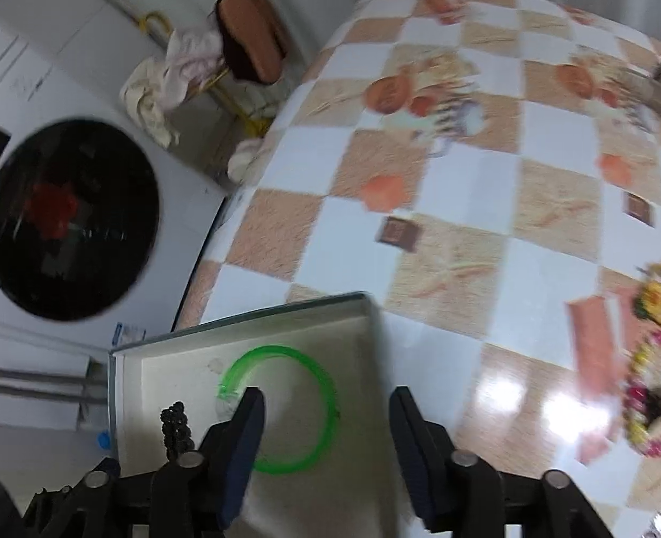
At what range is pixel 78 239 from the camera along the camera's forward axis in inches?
24.46

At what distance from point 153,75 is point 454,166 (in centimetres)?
78.2

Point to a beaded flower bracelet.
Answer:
(659, 377)

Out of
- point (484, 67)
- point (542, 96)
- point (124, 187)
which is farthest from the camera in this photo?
point (124, 187)

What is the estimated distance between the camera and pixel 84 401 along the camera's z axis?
52.0 centimetres

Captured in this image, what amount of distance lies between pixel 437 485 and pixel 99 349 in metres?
0.963

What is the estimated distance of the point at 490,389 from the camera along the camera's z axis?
0.505 feet

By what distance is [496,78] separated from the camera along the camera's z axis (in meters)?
0.224

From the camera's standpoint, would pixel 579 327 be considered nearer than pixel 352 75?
Yes

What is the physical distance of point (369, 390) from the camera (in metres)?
0.174

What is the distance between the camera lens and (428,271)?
0.190m

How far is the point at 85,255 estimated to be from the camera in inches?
25.51

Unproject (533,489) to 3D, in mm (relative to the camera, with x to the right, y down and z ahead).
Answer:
(54, 54, 59)

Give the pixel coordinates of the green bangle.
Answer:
(281, 409)

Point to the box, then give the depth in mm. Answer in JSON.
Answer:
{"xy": [366, 511], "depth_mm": 147}

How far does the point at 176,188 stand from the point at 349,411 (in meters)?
0.899

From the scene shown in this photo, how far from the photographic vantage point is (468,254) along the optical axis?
7.28 inches

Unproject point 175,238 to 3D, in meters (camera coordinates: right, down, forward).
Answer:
(-0.464, -0.102, 0.911)

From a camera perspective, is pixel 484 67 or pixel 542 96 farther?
pixel 484 67

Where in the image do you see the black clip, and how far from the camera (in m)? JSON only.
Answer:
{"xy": [176, 425], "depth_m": 0.200}

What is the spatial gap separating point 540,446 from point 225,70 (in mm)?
808
